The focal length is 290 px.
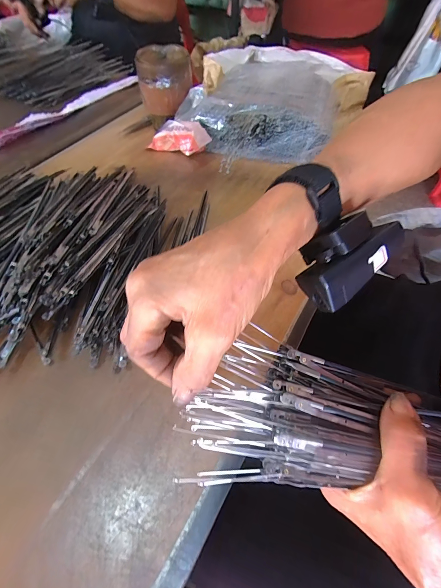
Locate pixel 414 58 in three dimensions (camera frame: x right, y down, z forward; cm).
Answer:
(99.8, -121.0, 148.8)

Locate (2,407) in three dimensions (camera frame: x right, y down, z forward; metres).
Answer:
(-0.193, 0.100, 0.256)

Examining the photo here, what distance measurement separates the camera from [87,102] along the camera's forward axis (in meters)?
0.570

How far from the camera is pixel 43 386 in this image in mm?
265

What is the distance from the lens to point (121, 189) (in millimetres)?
393

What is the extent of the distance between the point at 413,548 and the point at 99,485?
207 mm

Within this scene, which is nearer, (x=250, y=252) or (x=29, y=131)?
(x=250, y=252)

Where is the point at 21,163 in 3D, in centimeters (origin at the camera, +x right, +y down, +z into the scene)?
(-32.4, -21.2, 47.2)

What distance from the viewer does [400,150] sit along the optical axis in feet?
0.653

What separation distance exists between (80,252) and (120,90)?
509 millimetres

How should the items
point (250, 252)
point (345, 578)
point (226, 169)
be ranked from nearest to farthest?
point (250, 252) < point (345, 578) < point (226, 169)

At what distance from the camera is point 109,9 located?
2.509ft

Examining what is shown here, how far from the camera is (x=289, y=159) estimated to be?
45.5cm

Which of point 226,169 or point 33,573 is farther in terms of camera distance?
point 226,169

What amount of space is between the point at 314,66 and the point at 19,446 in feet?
2.528

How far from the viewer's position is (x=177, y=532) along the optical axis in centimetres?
20.4

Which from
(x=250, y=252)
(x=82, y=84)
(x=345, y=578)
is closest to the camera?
(x=250, y=252)

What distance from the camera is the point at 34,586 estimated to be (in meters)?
0.190

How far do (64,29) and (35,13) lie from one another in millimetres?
398

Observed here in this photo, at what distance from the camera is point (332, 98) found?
51.9 cm

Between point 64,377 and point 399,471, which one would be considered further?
point 64,377

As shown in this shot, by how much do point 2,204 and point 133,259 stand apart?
185 millimetres

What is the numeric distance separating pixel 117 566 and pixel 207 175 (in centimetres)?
45.5
